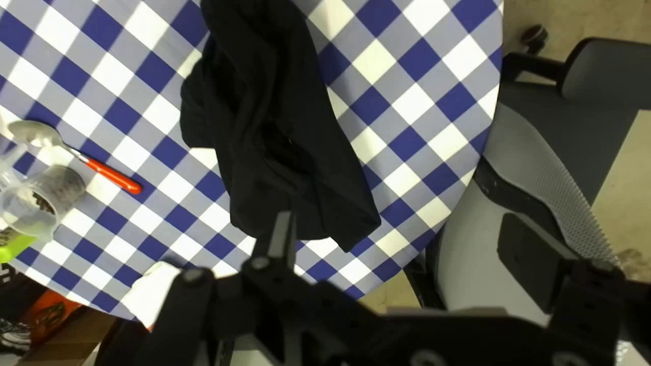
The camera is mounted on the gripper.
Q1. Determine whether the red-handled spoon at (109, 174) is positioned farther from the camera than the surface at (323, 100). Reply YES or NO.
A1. YES

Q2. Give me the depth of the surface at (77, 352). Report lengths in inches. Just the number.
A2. 56.1

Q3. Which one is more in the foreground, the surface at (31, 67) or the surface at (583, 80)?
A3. surface at (31, 67)

